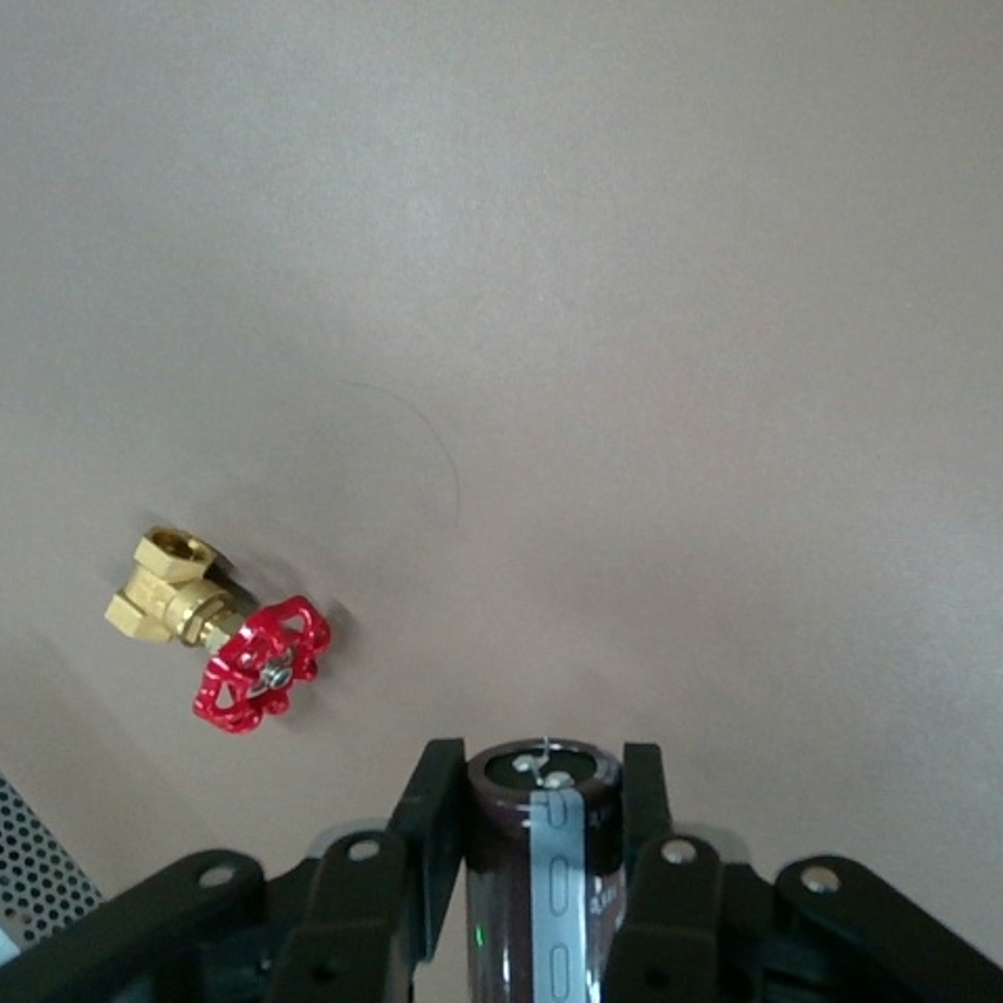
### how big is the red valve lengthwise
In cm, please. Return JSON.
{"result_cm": 4.8}

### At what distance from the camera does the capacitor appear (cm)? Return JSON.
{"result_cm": 13.7}

